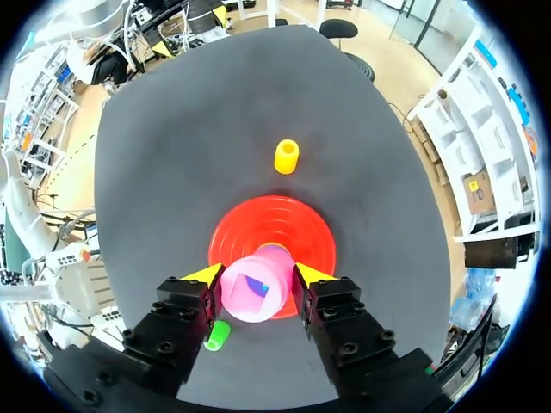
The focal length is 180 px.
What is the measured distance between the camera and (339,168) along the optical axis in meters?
0.258

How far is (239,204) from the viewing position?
0.773ft

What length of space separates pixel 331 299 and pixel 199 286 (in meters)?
0.067

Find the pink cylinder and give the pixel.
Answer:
(254, 292)

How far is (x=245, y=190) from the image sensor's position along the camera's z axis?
0.854ft

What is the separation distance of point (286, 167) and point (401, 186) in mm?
204

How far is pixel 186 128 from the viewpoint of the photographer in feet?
0.944

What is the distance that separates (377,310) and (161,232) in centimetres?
37.2

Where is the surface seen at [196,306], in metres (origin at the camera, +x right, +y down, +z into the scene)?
(-0.033, 0.051, 0.072)

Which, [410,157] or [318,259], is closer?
[318,259]

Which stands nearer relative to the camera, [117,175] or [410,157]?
[410,157]

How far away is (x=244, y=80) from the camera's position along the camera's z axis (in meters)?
0.301

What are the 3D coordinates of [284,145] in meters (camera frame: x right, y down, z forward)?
(0.024, -0.068, 0.215)

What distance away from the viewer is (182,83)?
313 mm

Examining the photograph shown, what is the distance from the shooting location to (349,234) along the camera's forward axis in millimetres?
239

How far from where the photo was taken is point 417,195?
239 millimetres

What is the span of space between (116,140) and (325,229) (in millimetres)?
464

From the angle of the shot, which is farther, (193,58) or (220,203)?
(193,58)
